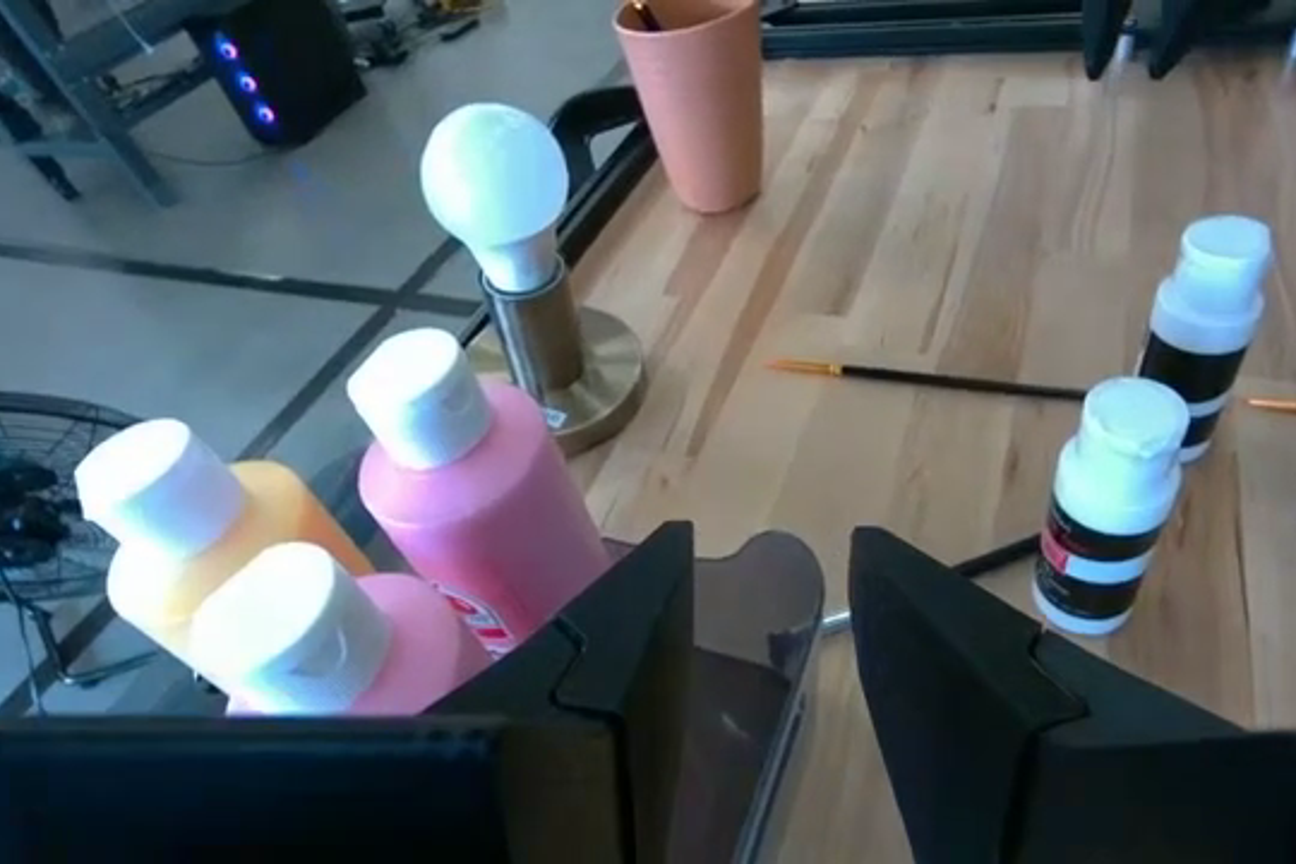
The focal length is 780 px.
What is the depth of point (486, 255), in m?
0.325
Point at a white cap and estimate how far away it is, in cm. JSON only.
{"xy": [416, 387], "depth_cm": 17.2}
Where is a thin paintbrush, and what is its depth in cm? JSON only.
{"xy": [954, 382], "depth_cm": 36.6}
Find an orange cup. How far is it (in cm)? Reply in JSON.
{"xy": [692, 61], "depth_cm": 43.1}
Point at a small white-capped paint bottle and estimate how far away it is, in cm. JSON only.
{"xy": [1119, 466], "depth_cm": 21.6}
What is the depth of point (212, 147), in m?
3.189
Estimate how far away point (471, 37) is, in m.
3.571
